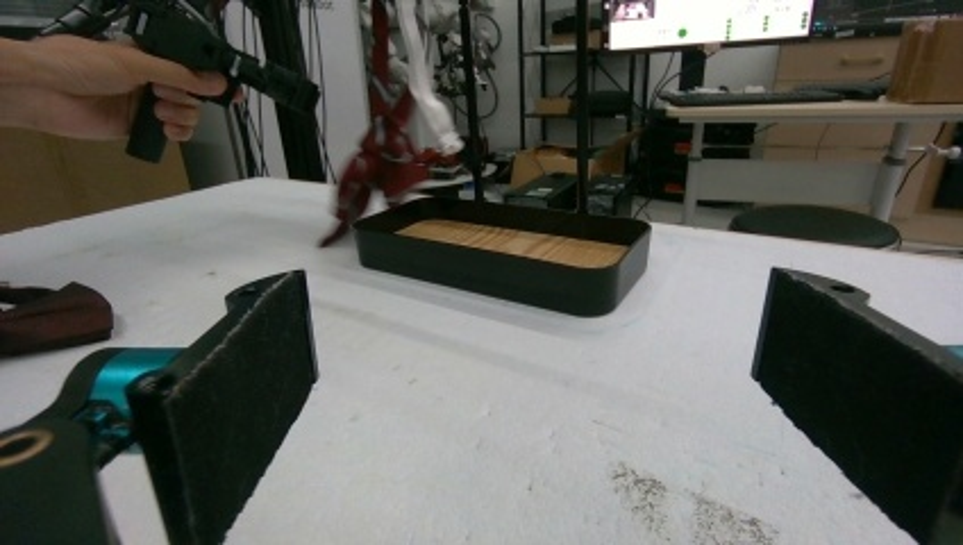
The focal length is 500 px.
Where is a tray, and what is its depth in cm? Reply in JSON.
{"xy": [539, 269], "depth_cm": 28.0}
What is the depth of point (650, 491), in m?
0.165
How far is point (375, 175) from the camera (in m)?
0.372
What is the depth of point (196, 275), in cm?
36.4
